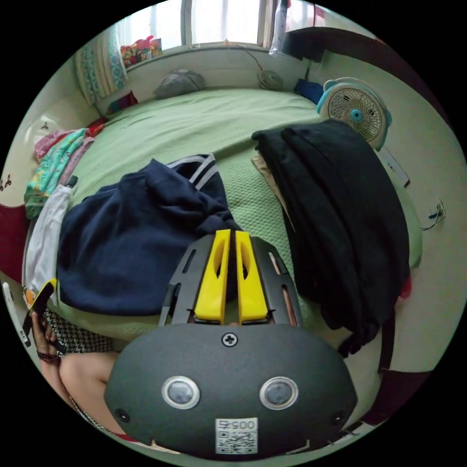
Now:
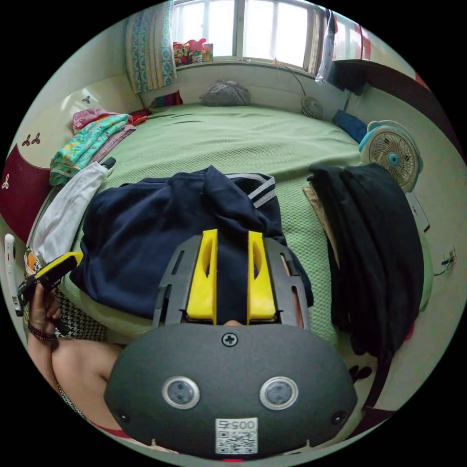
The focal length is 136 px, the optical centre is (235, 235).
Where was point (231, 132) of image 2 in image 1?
[181, 120]
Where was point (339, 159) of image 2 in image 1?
[295, 123]
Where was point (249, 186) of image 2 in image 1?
[191, 170]
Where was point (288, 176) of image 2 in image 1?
[234, 150]
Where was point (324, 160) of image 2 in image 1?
[276, 127]
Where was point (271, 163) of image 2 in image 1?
[219, 141]
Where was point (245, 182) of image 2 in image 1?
[187, 167]
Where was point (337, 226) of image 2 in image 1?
[283, 188]
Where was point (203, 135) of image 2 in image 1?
[153, 131]
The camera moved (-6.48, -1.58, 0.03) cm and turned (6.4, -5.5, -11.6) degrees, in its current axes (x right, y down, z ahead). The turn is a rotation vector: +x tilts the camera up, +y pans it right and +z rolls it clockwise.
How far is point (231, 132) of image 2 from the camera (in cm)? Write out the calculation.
Match in image 1: (181, 120)
Lens distortion: too large to triangulate
Depth ≈ 45.2 cm
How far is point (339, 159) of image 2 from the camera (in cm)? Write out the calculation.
Match in image 1: (295, 123)
Lens distortion: too large to triangulate
Depth ≈ 35.4 cm
